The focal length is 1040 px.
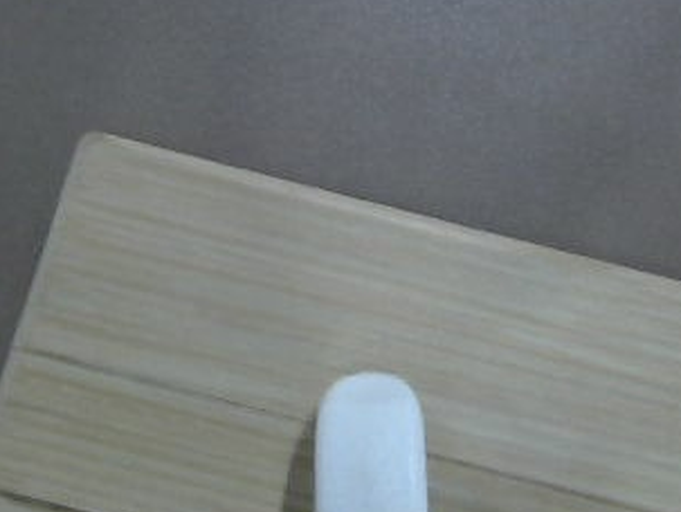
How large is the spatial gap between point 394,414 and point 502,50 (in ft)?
0.294

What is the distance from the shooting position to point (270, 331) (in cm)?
18.2

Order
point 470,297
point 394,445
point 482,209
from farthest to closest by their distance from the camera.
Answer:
point 482,209 > point 470,297 > point 394,445

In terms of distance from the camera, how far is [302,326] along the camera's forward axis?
183mm

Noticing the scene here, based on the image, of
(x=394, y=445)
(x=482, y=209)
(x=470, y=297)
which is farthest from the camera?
(x=482, y=209)

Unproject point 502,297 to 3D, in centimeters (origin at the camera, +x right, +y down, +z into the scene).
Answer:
(2.9, 0.7, 19.0)

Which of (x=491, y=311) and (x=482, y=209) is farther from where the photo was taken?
(x=482, y=209)

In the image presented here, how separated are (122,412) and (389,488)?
4.6 cm

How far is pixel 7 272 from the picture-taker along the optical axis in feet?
0.641

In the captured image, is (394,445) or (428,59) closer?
(394,445)

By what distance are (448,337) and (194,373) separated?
0.045m

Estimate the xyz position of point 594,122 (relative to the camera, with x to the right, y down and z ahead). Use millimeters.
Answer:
(53, -28, 219)

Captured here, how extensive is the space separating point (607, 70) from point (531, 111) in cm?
2.0

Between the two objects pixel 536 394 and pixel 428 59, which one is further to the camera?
pixel 428 59

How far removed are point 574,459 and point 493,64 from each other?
0.083m

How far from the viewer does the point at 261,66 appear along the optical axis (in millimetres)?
211

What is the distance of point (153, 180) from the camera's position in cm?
18.5

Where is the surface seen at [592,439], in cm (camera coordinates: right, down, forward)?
(4.3, 3.1, 18.7)

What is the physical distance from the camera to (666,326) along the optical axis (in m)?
0.193

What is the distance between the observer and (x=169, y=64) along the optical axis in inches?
8.22

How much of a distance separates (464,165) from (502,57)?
0.085 feet

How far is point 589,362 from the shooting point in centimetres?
19.0

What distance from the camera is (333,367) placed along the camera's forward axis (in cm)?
18.3
